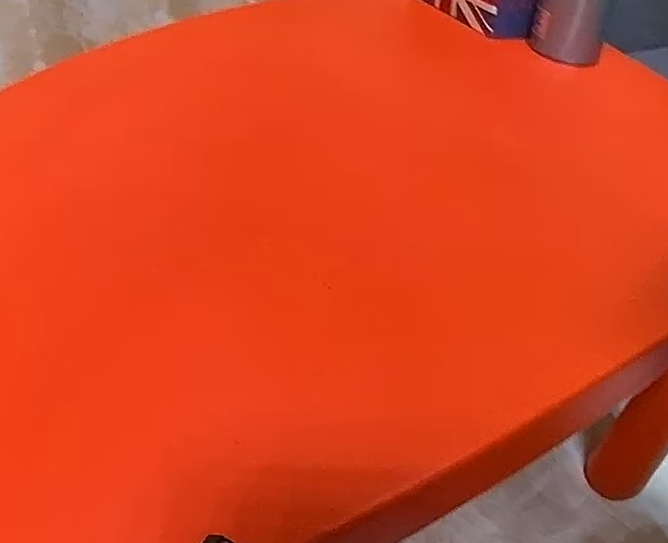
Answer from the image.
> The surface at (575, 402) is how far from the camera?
roughly 21.3 cm
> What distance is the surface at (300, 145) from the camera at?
roughly 34.6 cm
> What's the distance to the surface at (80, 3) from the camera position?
roughly 105.2 cm
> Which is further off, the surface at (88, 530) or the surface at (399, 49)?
the surface at (399, 49)
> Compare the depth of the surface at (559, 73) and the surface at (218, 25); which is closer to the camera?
the surface at (559, 73)
